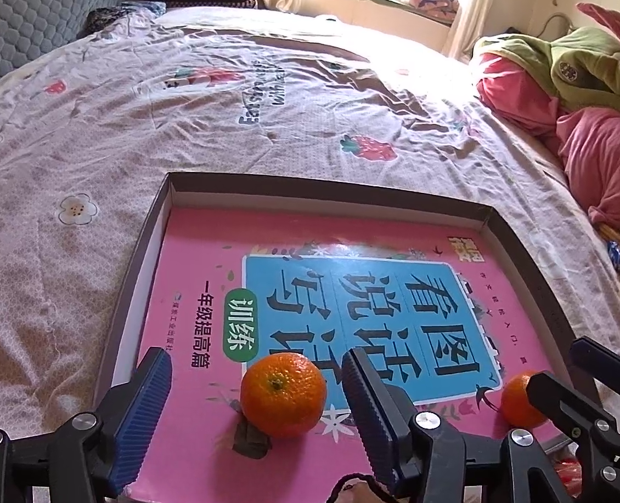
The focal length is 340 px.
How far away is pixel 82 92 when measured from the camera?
0.357 meters

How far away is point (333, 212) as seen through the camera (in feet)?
0.913

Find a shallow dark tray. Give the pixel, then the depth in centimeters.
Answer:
[150,241], 19.9 centimeters

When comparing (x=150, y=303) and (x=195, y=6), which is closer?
(x=150, y=303)

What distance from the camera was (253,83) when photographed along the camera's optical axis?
44.7 cm

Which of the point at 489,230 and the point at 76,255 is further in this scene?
the point at 489,230

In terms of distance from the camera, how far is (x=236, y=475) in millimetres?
127

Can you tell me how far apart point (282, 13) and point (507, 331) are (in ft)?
5.122

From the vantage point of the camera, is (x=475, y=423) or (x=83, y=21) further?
(x=83, y=21)

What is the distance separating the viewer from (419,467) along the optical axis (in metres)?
0.064

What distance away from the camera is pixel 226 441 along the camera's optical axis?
13.8cm

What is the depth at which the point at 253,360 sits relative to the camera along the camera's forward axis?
0.173 m

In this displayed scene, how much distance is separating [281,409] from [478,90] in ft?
3.214

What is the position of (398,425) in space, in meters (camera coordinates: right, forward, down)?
(0.023, 0.075, 0.043)

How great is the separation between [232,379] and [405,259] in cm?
16.0

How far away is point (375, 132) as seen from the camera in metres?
0.424

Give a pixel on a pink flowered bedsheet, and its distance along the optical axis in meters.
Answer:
(18, 219), 0.189 meters

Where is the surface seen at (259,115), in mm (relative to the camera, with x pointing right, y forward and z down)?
(-57, 388, -167)

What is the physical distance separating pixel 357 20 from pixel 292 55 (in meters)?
2.240

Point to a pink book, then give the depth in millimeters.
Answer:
(210,324), 185 millimeters
